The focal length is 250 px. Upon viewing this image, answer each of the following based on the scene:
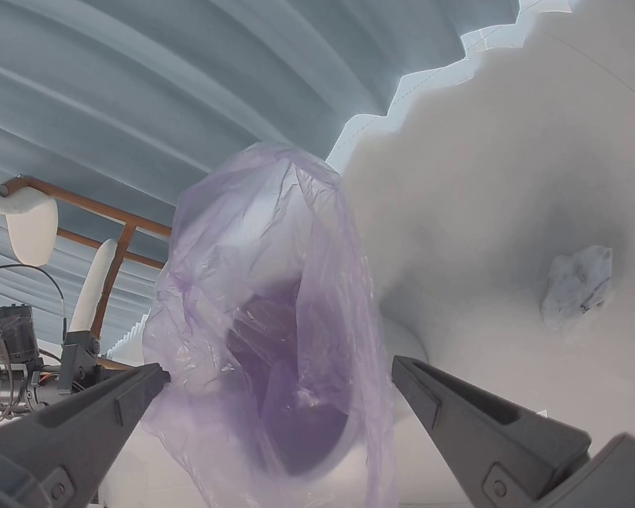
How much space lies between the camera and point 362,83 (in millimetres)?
463

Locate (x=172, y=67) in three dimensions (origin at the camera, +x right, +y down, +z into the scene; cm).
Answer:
(-26.8, -36.4, 35.8)

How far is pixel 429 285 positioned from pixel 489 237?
0.122 meters

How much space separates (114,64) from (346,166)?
24.20 inches

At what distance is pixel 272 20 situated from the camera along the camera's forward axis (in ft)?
1.215

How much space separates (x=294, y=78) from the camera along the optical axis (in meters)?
0.496

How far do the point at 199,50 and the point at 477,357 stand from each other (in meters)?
0.694

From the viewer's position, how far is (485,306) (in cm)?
32.8

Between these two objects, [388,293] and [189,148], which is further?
[189,148]

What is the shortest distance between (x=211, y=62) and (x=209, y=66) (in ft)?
0.038

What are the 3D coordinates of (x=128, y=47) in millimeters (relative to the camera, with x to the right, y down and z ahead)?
(-391, -449, 339)

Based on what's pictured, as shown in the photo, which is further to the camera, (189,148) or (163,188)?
(163,188)

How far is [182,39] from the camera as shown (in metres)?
0.330

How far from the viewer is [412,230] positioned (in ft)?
1.470

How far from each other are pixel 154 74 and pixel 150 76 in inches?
0.41

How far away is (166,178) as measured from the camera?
2.016 ft

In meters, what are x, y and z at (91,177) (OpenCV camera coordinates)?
(-0.672, -0.229, 0.546)

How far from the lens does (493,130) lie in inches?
15.08

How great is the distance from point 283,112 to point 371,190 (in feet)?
0.873

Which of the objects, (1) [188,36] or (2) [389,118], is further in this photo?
(2) [389,118]

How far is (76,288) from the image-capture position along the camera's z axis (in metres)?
0.994
